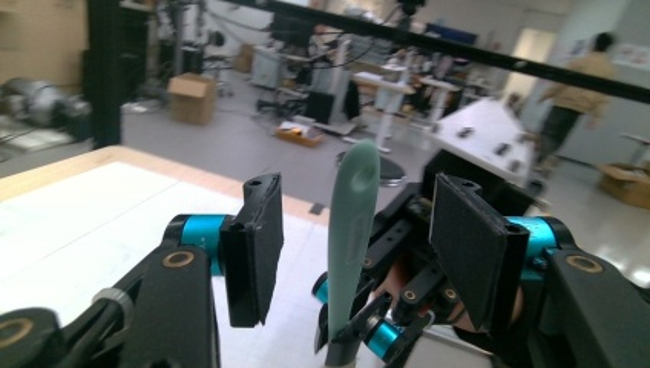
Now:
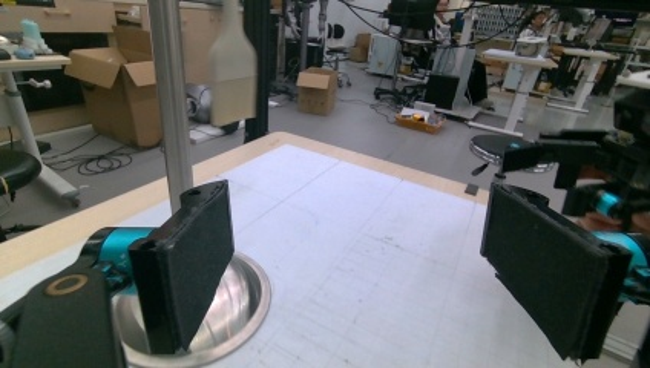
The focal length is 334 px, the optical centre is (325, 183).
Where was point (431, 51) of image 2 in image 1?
[311, 68]
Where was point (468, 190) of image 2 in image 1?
[313, 210]
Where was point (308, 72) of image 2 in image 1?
[182, 79]
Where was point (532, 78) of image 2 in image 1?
[396, 101]
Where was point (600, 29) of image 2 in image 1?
[446, 65]
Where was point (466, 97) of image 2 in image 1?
[343, 114]
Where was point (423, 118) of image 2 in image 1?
[301, 132]
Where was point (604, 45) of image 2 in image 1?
[449, 78]
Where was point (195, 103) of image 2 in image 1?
[28, 103]
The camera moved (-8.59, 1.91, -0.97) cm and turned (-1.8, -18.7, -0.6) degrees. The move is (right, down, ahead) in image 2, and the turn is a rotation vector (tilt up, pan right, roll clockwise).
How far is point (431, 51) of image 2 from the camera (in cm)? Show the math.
In image 1: (311, 68)
Lens distortion: small
With the camera's turn undone = (311, 68) rotated by (1.8, 18.7, 0.6) degrees = (425, 51)
Shift in x = 425 - 431 = -6 px, too small to triangulate
Depth by eye: about 360.8 cm
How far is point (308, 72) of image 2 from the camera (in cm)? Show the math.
In image 1: (182, 79)
Lens distortion: small
With the camera's turn undone = (182, 79) rotated by (1.8, 18.7, 0.6) degrees = (299, 75)
Shift in x = 299 - 308 = -9 px, too small to triangulate
Depth by eye: about 299.4 cm
